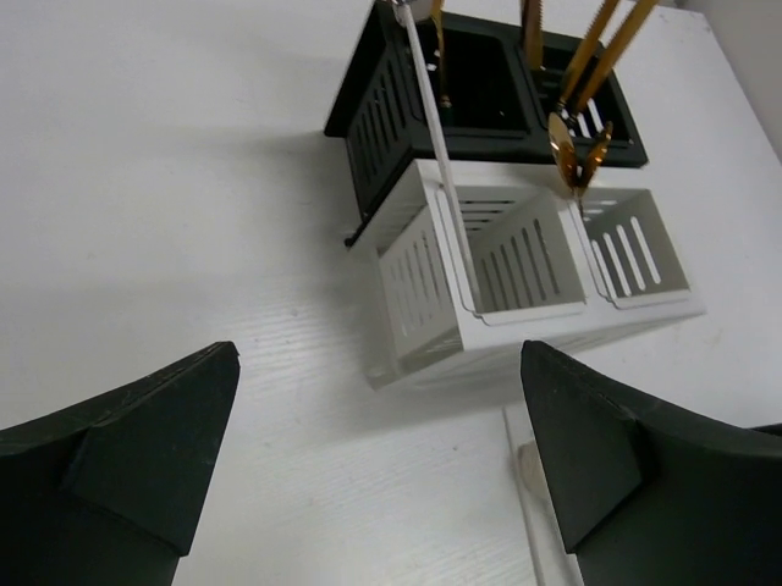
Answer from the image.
To get the white caddy at (513, 269) more centred, should the arm rotate the camera a bit right?
yes

Should a planner that only sees the right half of the picture be able to grasp the white caddy at (513, 269)?
yes

